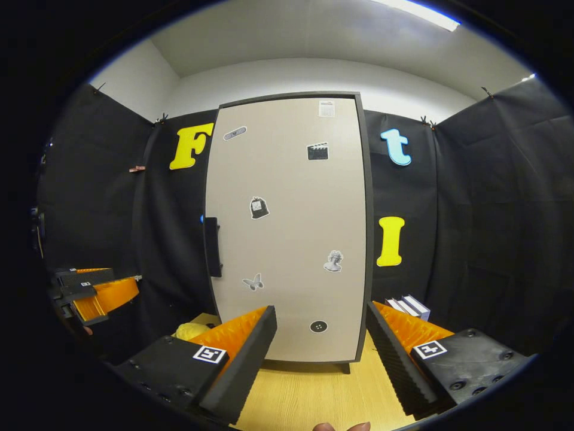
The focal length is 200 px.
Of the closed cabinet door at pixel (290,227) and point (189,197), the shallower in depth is the closed cabinet door at pixel (290,227).
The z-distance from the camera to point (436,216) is 781 mm.
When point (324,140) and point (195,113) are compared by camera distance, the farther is point (195,113).
